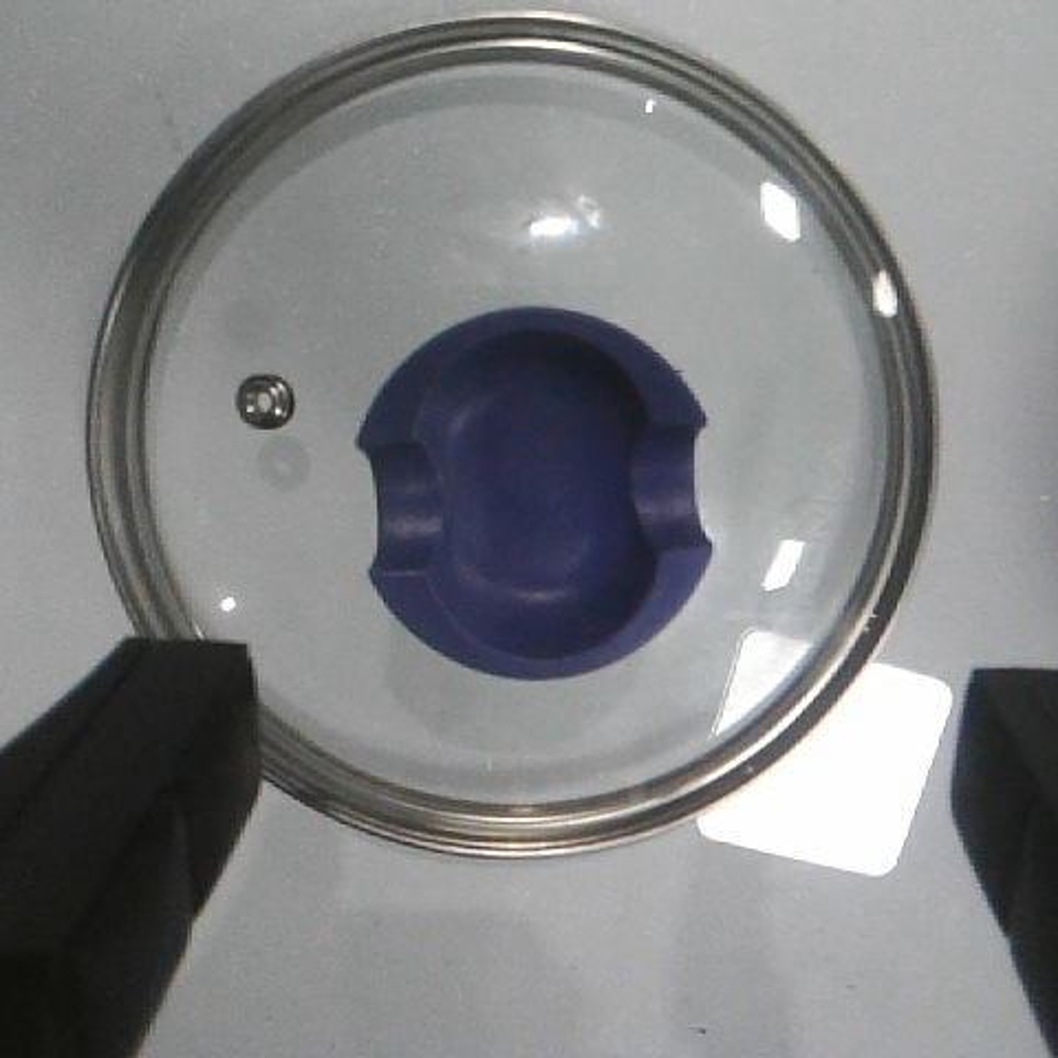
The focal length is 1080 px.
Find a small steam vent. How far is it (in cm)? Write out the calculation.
Location: (261, 400)
Opposite edges: (234, 402), (294, 402)
Size in the image = 294 - 234 = 60 px
Actual size ≈ 1.1 cm
Distance = focal length * actual size / size in the image = 1080 * 1.1 / 60 = 19.8 cm
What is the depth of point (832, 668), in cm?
24.5
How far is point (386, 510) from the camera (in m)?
0.175
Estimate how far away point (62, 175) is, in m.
0.216
